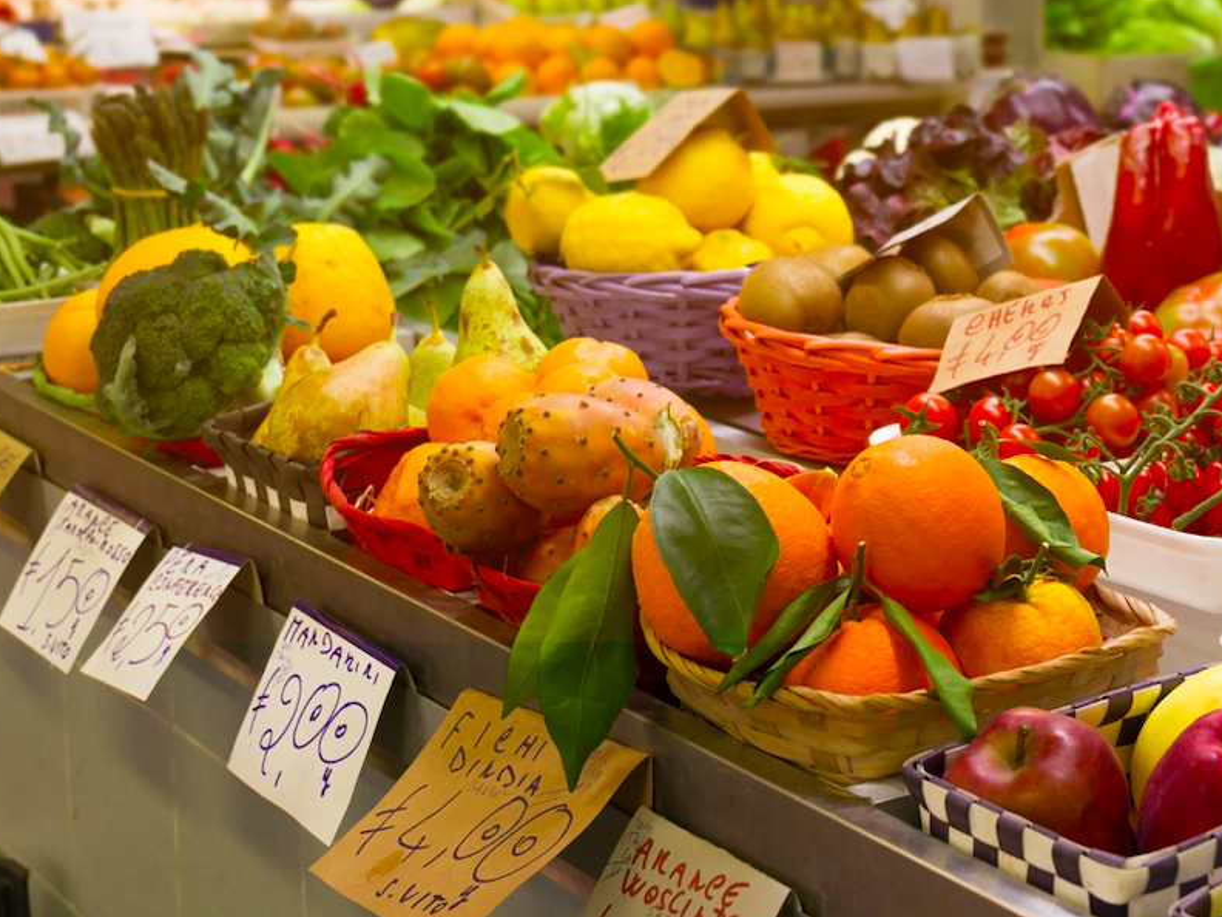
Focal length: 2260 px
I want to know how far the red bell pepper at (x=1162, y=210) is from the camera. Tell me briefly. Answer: About 161.1 cm.
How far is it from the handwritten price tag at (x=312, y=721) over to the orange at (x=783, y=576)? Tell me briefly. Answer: They're about 31.9 cm apart.
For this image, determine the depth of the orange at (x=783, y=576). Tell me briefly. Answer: 100.3 cm.
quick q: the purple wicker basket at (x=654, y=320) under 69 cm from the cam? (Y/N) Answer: N
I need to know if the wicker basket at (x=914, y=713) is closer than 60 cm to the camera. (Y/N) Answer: N
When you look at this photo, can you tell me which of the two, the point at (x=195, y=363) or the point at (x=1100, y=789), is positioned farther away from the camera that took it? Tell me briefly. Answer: The point at (x=195, y=363), by depth.
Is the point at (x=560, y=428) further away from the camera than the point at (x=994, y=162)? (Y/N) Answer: N
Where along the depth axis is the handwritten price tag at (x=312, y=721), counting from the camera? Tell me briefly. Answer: I'd estimate 118.9 cm.
